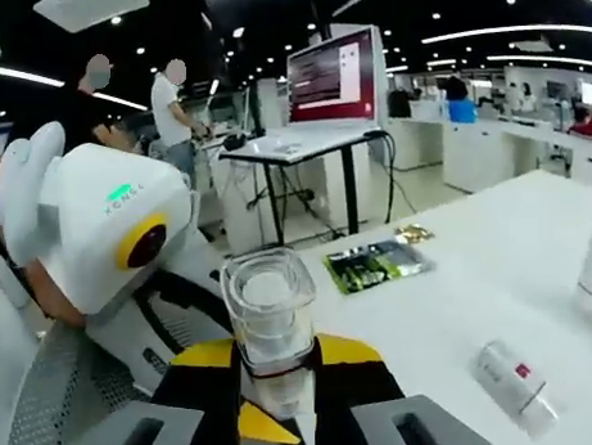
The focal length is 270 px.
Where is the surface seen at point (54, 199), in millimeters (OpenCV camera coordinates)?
(-86, -8, 69)

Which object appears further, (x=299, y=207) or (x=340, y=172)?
(x=299, y=207)

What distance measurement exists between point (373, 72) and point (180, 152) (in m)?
1.955

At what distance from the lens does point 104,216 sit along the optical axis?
0.072 m

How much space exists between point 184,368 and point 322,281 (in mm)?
330

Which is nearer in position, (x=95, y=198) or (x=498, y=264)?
(x=95, y=198)

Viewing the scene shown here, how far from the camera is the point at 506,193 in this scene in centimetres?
59.4

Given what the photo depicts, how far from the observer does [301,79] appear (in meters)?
0.719

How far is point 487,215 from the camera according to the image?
0.503 m

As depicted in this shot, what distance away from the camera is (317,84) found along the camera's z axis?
0.666m

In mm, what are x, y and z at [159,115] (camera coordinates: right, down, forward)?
(-1108, -890, 1910)

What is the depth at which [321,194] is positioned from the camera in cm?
213.1

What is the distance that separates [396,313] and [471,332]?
0.102 metres

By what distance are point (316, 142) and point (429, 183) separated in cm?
294.1

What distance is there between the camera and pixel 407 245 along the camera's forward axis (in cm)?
45.2

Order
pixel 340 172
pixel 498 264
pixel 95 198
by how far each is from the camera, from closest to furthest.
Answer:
pixel 95 198, pixel 498 264, pixel 340 172

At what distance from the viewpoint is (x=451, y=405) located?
17.6cm

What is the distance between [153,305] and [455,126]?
310.6 cm

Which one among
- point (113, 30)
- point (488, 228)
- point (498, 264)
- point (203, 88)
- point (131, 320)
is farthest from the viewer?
point (203, 88)

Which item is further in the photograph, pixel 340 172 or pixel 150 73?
pixel 150 73

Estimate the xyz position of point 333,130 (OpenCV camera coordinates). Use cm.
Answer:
(8.7, -20.8, 59.1)

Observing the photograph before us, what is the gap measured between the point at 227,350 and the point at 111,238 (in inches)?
2.32

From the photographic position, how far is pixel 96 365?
0.370 feet
